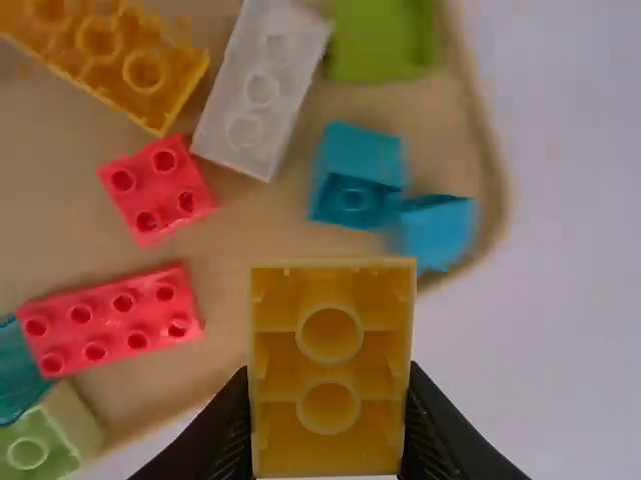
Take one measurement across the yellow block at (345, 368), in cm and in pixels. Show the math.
Physical size ≈ 3.3 cm
Edges: (248, 368), (409, 368)
Apparent size = 409 − 248 = 161 px
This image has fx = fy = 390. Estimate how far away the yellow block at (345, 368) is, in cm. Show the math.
Distance from the camera = focal length × physical size ÷ apparent size = 390 × 3.3 ÷ 161 = 8.0 cm
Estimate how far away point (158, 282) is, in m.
0.157
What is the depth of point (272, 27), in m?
0.146
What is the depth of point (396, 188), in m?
0.149
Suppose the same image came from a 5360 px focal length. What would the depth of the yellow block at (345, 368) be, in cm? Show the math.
Distance from the camera = focal length × physical size ÷ apparent size = 5360 × 3.3 ÷ 161 = 109.9 cm
